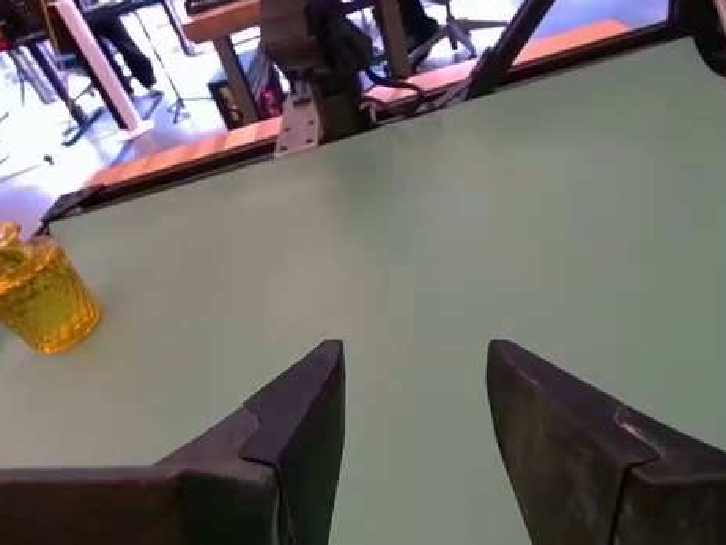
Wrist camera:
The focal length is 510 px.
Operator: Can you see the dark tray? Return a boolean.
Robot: False
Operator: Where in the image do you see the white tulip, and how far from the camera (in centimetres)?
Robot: Not in view
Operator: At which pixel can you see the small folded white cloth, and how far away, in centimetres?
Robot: Small folded white cloth not visible
Operator: Point to a yellow vase.
Robot: (35,289)
